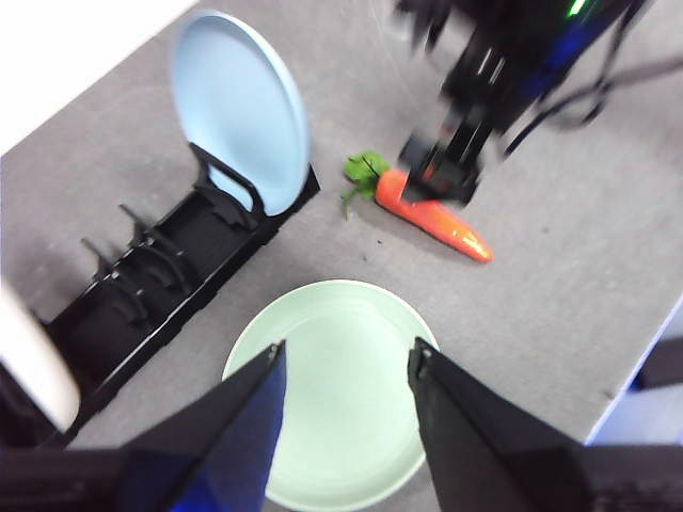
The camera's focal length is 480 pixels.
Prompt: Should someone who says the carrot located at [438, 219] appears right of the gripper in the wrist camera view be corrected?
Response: No

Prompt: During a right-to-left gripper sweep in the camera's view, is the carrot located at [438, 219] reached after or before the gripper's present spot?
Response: Before

